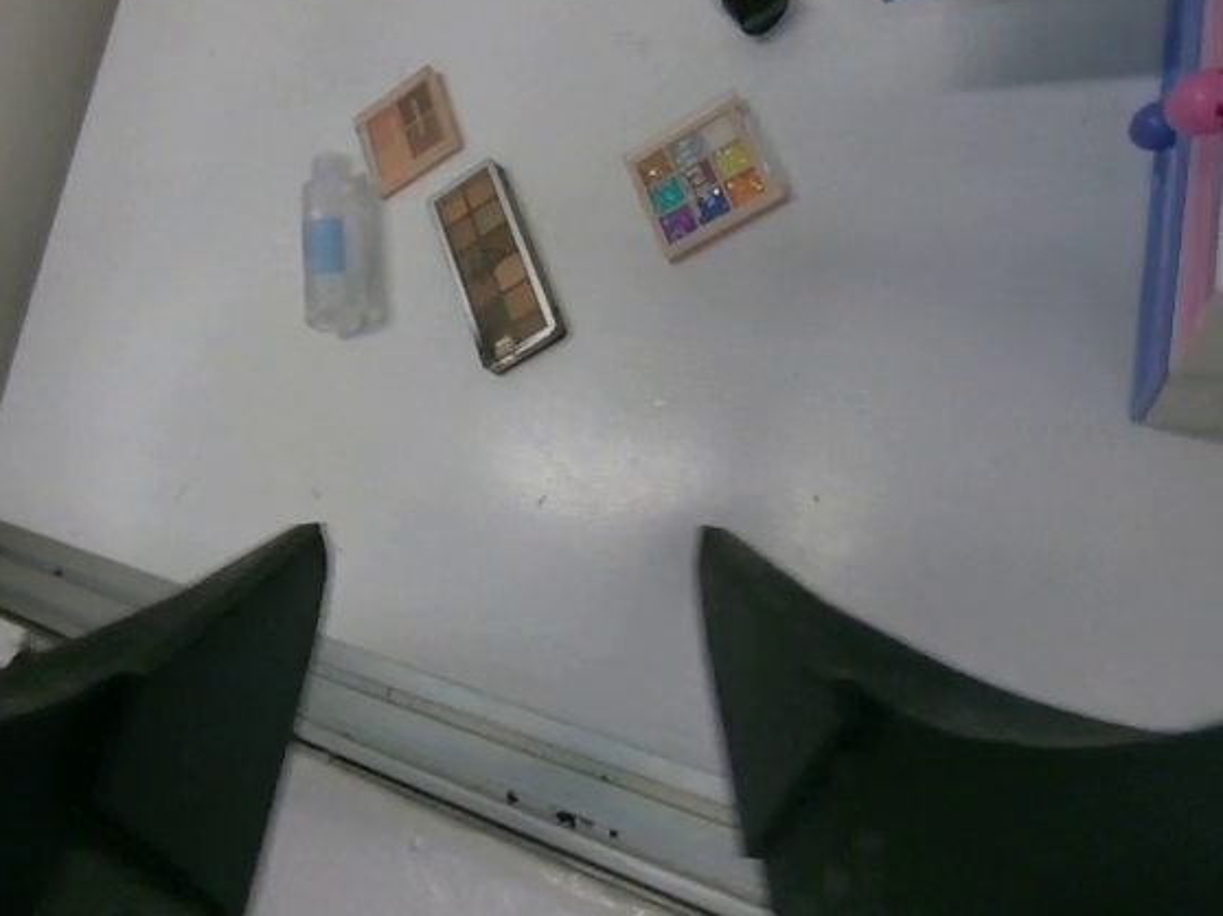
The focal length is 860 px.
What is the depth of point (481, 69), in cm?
55.7
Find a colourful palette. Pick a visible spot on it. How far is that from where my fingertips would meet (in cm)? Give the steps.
Where the fingertips would meet: at (506, 547), depth ≈ 14.9 cm
Colourful palette: at (704, 180), depth ≈ 45.9 cm
Forward = object depth - fingertip depth = 45.9 - 14.9 = 31.0 cm
Right of the fingertips ≈ 9.4 cm
Down from the fingertips ≈ -15.6 cm
Total distance = √(forward² + right² + down²) = √(31.0² + 9.4² + (-15.6)²) = 36.0 cm
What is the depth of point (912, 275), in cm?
40.3
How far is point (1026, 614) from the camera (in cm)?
35.5
